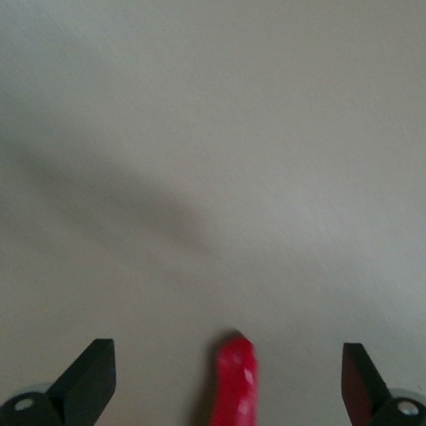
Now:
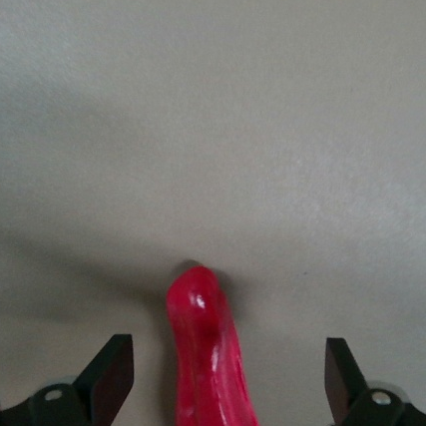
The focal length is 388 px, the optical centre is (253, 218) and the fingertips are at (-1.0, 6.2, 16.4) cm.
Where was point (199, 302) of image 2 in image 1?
[238, 361]
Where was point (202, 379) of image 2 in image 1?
[230, 414]
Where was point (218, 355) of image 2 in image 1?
[244, 400]
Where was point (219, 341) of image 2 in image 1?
[247, 391]
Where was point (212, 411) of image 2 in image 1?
out of view
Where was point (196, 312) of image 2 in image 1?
[235, 368]
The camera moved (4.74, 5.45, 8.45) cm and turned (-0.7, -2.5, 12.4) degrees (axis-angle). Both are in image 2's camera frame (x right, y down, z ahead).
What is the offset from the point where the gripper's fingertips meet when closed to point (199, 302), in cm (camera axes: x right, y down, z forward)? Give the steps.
In image 1: (238, 361)
Lens distortion: small
With the camera's turn undone = (238, 361) rotated by (0.7, 2.5, -12.4) degrees = (285, 354)
Disparity in x = 285 - 199 = 86 px
Pixels from centre = 285 - 253 = 32 px
Depth = (focal length * move right - pixels from centre * move ahead) / disparity = (388 * 4.74 - 32 * 8.45) / 86 = (1839.12 - 270.4) / 86 = 1568.72 / 86 = 18.2 cm
Right of the camera = (x - centre x) * depth / focal length = (199 - 253) * 18.2 / 388 = -2.5 cm
Down from the camera = (y - centre y) * depth / focal length = (302 - 218) * 18.2 / 388 = 3.9 cm
Offset = (right, down, depth) - fingertips = (-2.5, 3.9, 18.2) - (-1.0, 6.2, 16.4) = (-1.5, -2.3, 1.8) cm
If I closed now, would that point be between the fingertips? no
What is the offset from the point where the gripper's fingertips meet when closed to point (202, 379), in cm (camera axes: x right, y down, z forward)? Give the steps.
In image 1: (230, 414)
Lens distortion: small
With the camera's turn undone = (230, 414) rotated by (0.7, 2.5, -12.4) degrees = (289, 407)
Disparity in x = 289 - 202 = 87 px
Pixels from centre = 289 - 253 = 36 px
Depth = (focal length * move right - pixels from centre * move ahead) / disparity = (388 * 4.74 - 36 * 8.45) / 87 = (1839.12 - 304.2) / 87 = 1534.92 / 87 = 17.6 cm
Right of the camera = (x - centre x) * depth / focal length = (202 - 253) * 17.6 / 388 = -2.3 cm
Down from the camera = (y - centre y) * depth / focal length = (379 - 218) * 17.6 / 388 = 7.3 cm
Offset = (right, down, depth) - fingertips = (-2.3, 7.3, 17.6) - (-1.0, 6.2, 16.4) = (-1.3, 1.1, 1.2) cm
If I closed now, would that point be between the fingertips? maybe
